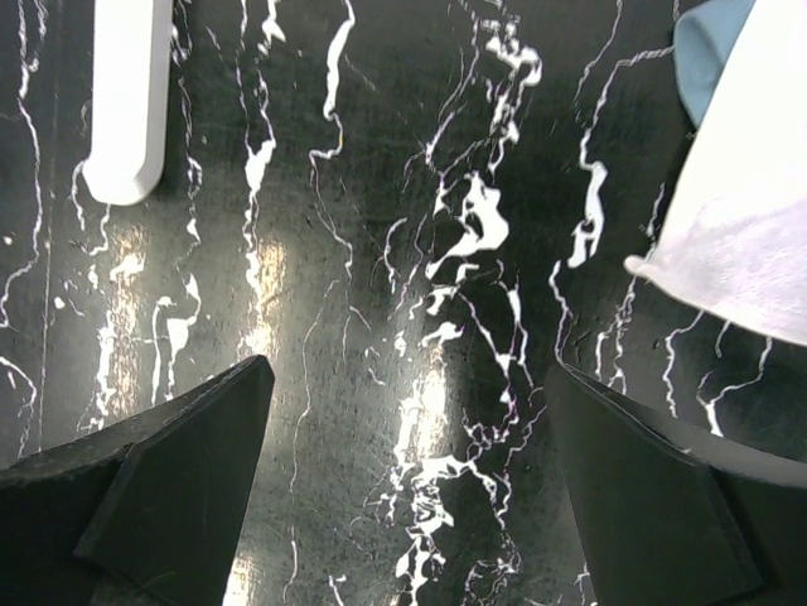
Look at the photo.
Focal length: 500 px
Question: Could you tell me how far to the left or right the off-white cloth at [744, 239] is from the fingers?
Answer: 0.132m to the right

Question: Determine if the end effector, advanced 0.046m along its pointing direction, would still be short of the off-white cloth at [744, 239].
Answer: yes

